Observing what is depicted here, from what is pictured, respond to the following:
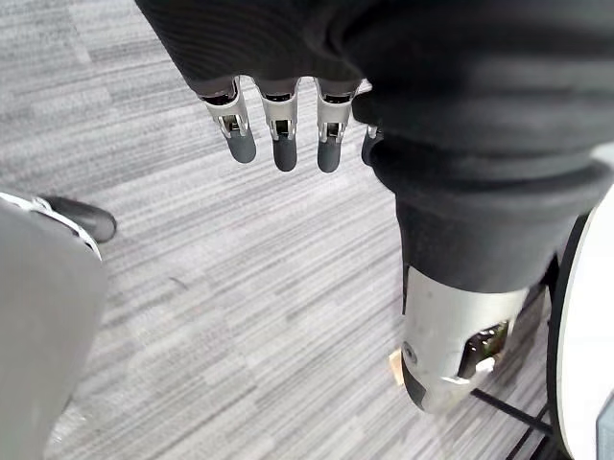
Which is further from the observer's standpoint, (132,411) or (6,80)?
(132,411)

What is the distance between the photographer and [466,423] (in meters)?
1.016

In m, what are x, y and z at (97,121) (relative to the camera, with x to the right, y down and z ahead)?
(-0.336, -0.182, 0.450)

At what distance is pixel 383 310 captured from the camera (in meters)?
0.770

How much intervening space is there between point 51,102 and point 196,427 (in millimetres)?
611

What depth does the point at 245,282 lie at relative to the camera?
0.579 meters

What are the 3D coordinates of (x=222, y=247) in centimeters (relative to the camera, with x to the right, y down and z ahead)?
(-17.6, 1.6, 55.0)

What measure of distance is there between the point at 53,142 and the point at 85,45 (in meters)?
0.152

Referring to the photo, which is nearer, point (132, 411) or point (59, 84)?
point (59, 84)

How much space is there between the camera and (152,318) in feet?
1.668

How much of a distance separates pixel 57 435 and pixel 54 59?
0.586 metres

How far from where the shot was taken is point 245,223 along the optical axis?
1.851ft

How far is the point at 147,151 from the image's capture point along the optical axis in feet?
1.573

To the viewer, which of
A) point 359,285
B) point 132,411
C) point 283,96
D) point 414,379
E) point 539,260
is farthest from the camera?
point 359,285

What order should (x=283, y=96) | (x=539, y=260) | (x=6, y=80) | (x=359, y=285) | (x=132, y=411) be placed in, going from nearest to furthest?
1. (x=539, y=260)
2. (x=283, y=96)
3. (x=6, y=80)
4. (x=132, y=411)
5. (x=359, y=285)

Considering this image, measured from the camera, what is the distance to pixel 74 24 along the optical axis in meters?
0.421

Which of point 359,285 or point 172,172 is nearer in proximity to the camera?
point 172,172

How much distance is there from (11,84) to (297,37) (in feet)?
1.879

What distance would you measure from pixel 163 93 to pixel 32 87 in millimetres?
174

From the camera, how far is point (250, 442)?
631mm

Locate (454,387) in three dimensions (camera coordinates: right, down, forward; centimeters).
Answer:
(4.0, 4.3, 8.4)

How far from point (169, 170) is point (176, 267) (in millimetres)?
171

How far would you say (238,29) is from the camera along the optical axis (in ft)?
0.229
